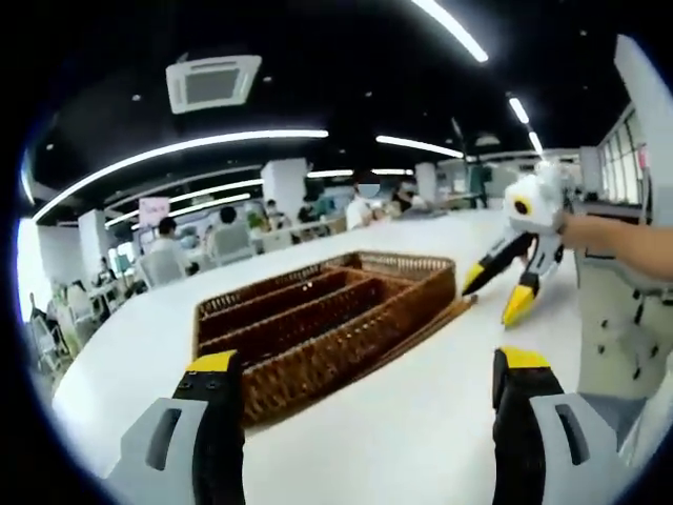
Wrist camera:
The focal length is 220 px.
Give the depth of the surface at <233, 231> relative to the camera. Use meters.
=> 2.054
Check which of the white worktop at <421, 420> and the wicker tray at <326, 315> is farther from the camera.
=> wicker tray
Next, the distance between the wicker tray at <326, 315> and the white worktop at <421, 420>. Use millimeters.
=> 173
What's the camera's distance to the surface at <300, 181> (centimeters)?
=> 381.6
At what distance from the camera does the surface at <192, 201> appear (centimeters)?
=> 357.8
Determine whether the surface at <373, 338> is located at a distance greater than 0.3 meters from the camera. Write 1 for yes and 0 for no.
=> 0
